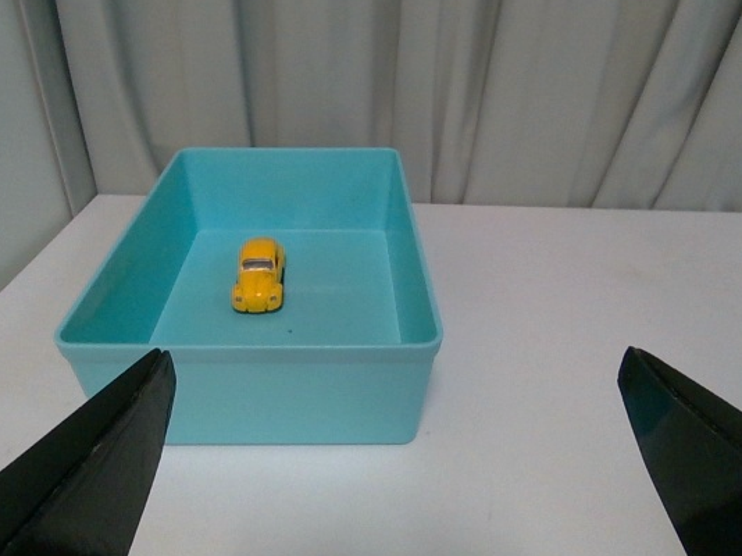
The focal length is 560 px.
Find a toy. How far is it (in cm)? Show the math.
Position in the image: (257, 292)
Endpoints: (238, 273), (283, 275)
Apparent size = √((283 - 238)² + (275 - 273)²) = 45 px
Actual size ≈ 4.2 cm
Depth = focal length · actual size / apparent size = 560 · 4.2 / 45 = 52.3 cm
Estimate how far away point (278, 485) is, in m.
0.362
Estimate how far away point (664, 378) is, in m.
0.090
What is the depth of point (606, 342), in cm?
49.4
